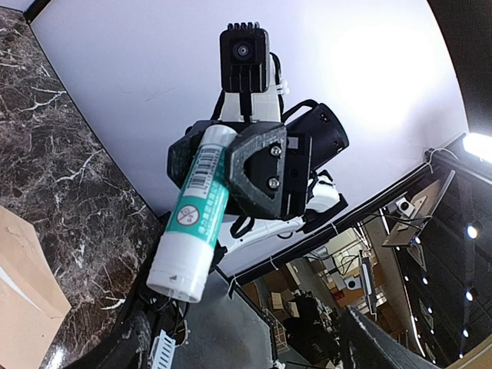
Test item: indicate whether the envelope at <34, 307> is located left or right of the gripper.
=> left
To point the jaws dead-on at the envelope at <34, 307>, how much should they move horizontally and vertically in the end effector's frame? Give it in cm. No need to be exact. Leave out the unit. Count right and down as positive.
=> [-25, 14]
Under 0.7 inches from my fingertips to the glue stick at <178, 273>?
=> No.
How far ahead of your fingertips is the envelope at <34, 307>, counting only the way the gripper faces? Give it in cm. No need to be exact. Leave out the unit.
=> 8
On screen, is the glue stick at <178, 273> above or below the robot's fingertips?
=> Above.
